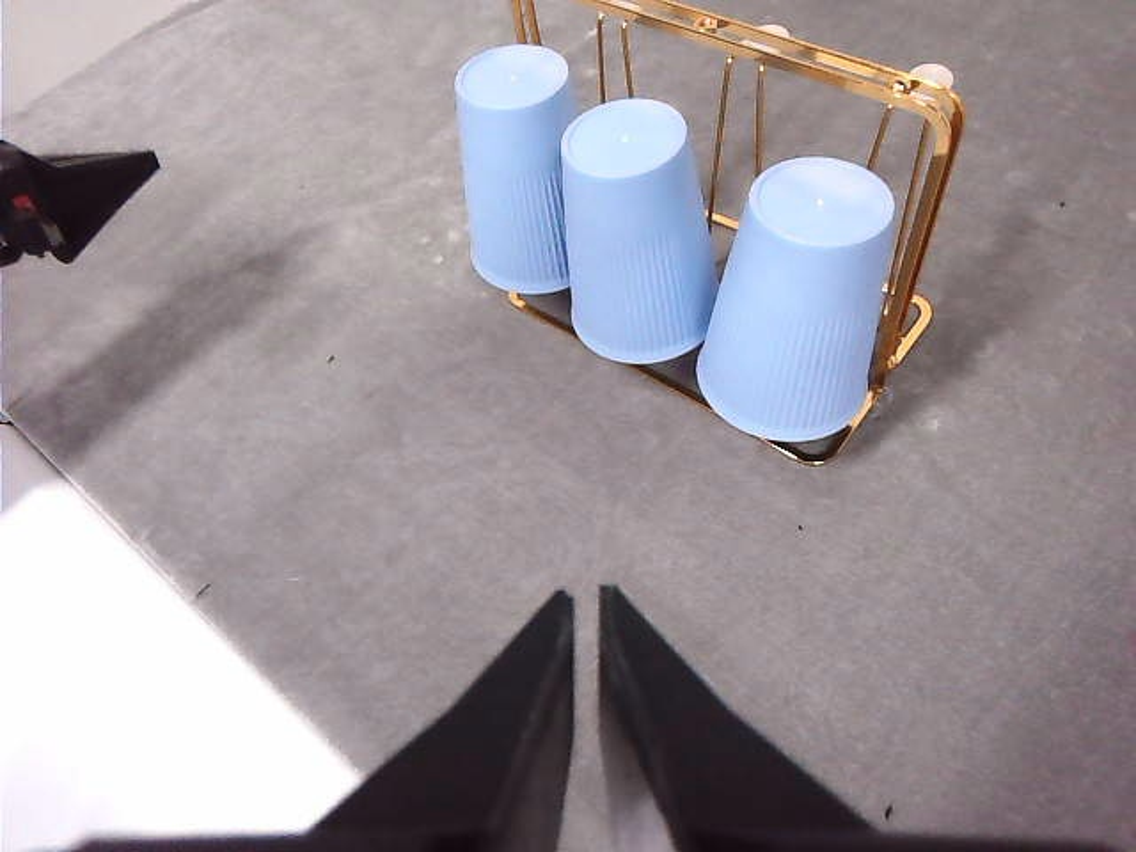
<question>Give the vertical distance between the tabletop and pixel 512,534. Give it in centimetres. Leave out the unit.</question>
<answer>0.0</answer>
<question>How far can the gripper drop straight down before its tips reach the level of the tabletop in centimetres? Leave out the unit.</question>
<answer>25.2</answer>
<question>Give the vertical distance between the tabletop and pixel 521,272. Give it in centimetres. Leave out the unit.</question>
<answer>6.4</answer>
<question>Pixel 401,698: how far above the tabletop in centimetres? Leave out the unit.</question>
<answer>0.0</answer>
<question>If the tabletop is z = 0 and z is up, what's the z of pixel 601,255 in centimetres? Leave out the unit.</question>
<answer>11.4</answer>
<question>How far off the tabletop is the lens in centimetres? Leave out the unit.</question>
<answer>37.0</answer>
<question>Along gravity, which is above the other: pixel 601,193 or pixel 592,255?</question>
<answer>pixel 601,193</answer>
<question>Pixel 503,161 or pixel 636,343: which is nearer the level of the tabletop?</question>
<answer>pixel 636,343</answer>
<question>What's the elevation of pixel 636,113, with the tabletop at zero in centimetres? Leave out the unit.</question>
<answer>15.2</answer>
